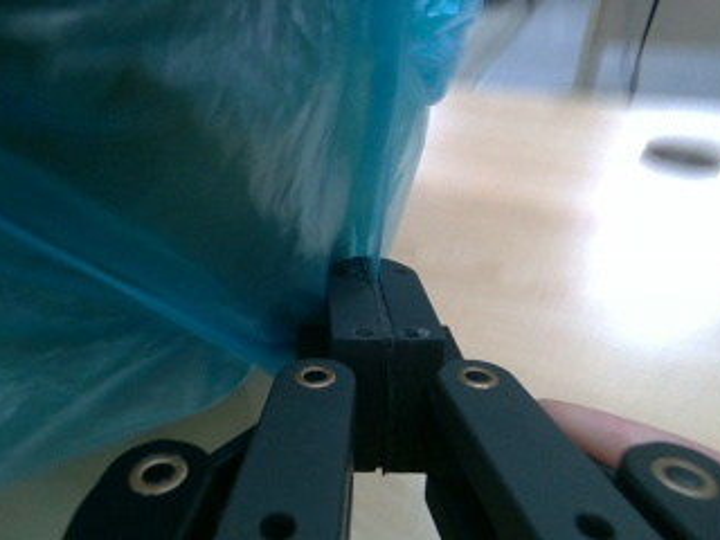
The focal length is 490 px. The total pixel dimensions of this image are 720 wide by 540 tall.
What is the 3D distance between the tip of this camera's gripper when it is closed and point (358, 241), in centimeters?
1.5

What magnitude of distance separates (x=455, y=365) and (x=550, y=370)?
0.170 metres

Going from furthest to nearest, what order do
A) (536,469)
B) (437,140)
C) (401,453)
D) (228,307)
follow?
(437,140) > (228,307) > (401,453) > (536,469)

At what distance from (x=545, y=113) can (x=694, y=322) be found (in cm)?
23.5

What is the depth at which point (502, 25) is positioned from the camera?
251.4cm

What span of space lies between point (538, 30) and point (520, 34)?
9.8 centimetres

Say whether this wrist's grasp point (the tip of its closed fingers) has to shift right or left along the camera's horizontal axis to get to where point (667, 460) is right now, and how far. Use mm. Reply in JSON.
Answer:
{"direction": "right", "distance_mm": 34}

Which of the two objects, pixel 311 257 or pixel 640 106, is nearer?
pixel 311 257

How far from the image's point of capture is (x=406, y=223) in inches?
12.60

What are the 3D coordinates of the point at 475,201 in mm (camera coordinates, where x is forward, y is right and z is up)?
(332, 77, 46)

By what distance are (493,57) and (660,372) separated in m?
2.274

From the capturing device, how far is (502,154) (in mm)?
375

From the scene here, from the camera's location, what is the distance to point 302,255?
0.108 metres

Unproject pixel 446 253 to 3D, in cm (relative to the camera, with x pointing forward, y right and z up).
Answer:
(29.5, 5.1, 1.0)

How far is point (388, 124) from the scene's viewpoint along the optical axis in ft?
0.338

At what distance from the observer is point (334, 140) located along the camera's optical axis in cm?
9.7

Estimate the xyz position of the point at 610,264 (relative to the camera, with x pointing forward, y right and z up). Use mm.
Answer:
(276, 137, 3)

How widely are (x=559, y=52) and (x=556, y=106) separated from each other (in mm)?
2042

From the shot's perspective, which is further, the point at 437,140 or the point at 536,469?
the point at 437,140

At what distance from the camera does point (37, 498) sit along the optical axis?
185 millimetres

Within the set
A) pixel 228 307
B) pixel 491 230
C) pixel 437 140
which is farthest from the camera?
pixel 437 140

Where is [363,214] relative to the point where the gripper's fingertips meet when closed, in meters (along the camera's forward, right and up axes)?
(0.001, -0.001, 0.019)

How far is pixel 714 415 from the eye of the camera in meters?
0.206

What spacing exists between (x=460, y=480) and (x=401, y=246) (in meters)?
0.240

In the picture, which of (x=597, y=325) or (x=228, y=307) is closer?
(x=228, y=307)

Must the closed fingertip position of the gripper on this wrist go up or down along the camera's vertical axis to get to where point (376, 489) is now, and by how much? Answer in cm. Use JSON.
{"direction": "down", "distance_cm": 8.0}

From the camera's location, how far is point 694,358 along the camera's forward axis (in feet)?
0.744
